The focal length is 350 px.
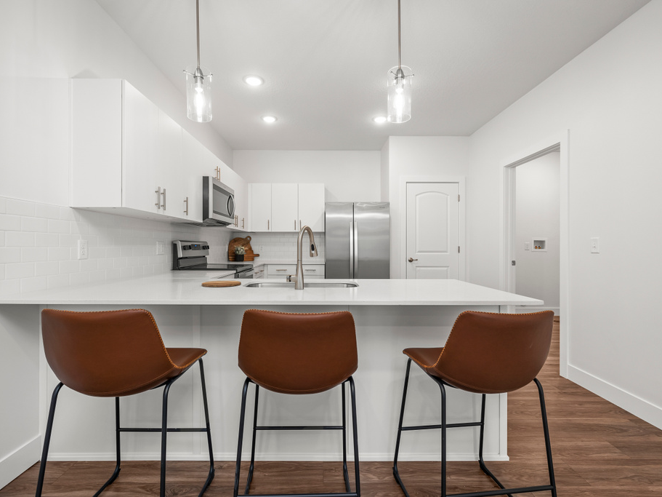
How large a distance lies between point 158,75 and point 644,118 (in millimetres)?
3491

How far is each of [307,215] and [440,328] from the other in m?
3.30

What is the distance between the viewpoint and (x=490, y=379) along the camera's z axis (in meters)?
1.22

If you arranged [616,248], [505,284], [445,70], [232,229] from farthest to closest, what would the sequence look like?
[232,229]
[505,284]
[445,70]
[616,248]

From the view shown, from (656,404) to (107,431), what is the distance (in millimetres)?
3044

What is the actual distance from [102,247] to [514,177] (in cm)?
388

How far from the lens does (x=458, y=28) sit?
2.30 m

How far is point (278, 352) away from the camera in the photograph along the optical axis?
47.8 inches

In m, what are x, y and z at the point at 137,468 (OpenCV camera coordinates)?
(-0.92, 1.05, 1.66)

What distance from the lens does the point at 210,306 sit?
169 cm

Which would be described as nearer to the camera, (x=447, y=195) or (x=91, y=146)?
(x=91, y=146)

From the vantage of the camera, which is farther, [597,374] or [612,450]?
[597,374]

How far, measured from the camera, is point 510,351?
120 cm

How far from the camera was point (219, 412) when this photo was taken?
1698 millimetres

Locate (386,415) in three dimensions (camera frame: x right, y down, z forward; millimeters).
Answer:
(273, 822, 1699)

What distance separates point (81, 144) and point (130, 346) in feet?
4.27

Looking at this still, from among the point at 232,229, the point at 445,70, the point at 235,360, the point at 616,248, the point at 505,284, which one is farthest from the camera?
the point at 232,229

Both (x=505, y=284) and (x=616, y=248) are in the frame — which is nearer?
(x=616, y=248)

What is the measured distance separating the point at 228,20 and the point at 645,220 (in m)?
2.90

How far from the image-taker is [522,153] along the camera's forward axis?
3.38 m

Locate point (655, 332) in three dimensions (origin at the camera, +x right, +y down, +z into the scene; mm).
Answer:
(1942, 504, 2047)

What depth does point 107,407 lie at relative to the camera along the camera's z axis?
1.70 meters

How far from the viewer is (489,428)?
1.72 m
